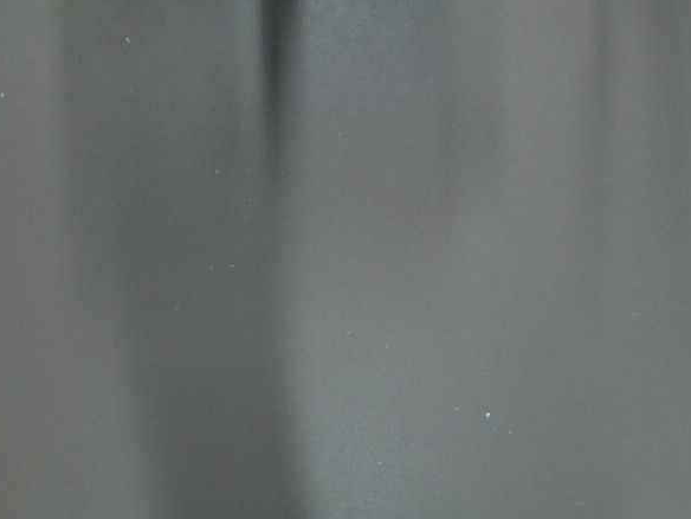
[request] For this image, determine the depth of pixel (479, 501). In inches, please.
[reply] 13.4 inches
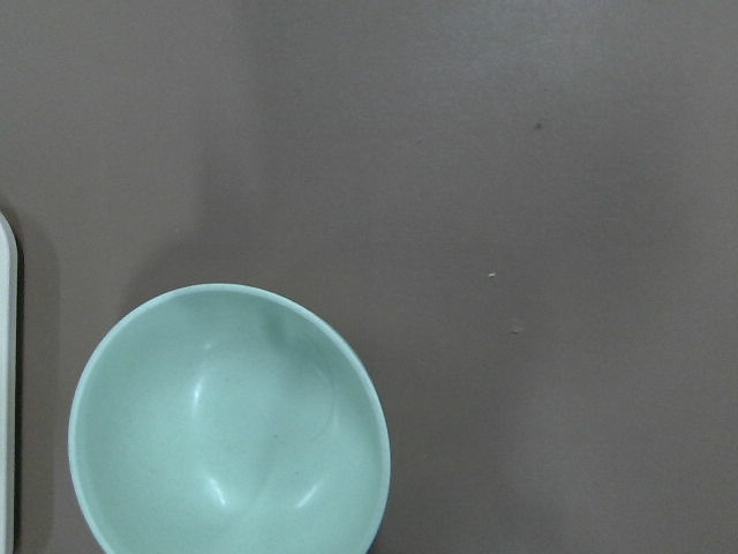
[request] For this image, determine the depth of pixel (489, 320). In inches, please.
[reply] 9.8 inches
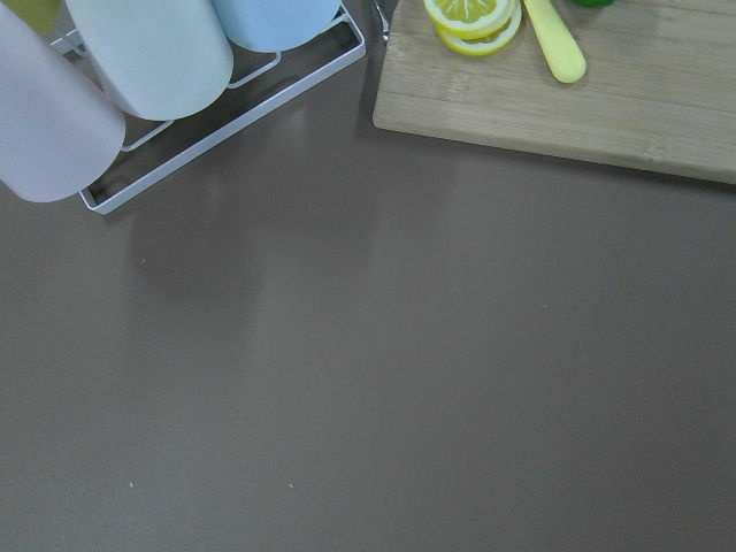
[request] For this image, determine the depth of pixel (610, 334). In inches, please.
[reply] 13.7 inches
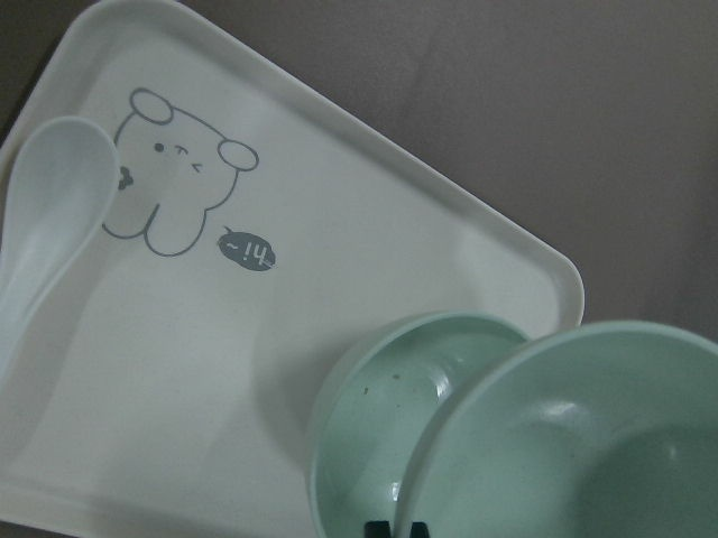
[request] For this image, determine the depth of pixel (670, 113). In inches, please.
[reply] 14.0 inches
